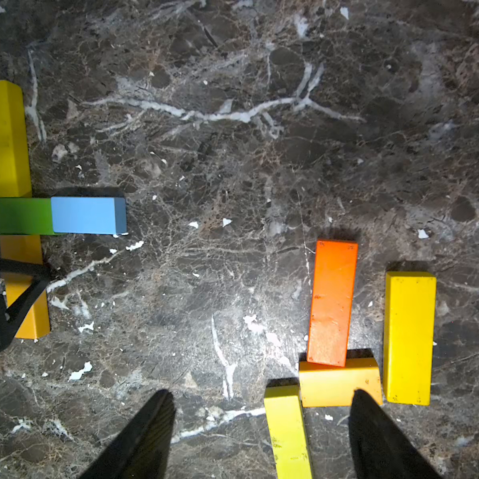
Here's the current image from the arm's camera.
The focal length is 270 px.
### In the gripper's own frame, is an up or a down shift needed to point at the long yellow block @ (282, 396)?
down

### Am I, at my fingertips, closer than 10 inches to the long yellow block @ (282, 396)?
yes

